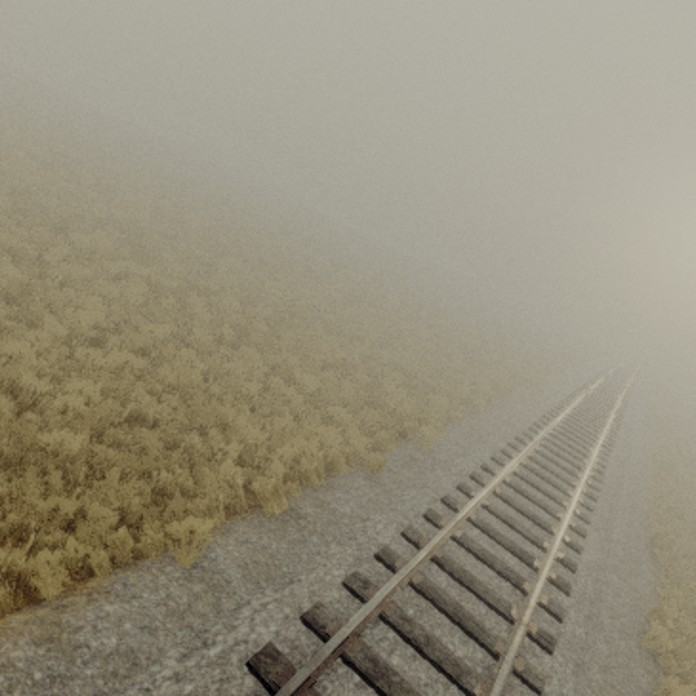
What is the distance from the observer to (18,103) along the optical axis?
3465cm

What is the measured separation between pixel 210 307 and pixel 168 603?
38.4 feet

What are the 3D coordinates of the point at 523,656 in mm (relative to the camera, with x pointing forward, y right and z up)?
(9000, 2230, -3903)

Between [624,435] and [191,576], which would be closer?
[191,576]

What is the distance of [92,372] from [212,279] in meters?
10.3

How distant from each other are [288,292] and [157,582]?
17.2m

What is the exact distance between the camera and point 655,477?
25211 millimetres

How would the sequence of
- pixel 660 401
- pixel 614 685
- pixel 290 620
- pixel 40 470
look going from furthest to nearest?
pixel 660 401 > pixel 614 685 > pixel 40 470 > pixel 290 620

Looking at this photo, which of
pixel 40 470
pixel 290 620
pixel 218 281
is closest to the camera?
pixel 290 620

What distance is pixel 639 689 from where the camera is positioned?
1042cm

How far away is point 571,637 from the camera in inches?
405

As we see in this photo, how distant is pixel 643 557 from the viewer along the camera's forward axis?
627 inches

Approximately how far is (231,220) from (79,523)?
94.5 ft

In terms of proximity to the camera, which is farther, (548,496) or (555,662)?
(548,496)

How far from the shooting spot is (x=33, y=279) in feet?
43.1

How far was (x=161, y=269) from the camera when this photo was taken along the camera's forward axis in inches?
704

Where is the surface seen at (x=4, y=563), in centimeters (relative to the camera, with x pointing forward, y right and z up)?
(639, -351, -214)

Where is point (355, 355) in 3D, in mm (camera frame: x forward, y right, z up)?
(19866, 179, -94)

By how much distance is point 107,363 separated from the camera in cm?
1085

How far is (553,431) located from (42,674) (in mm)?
19769

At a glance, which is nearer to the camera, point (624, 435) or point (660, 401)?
point (624, 435)
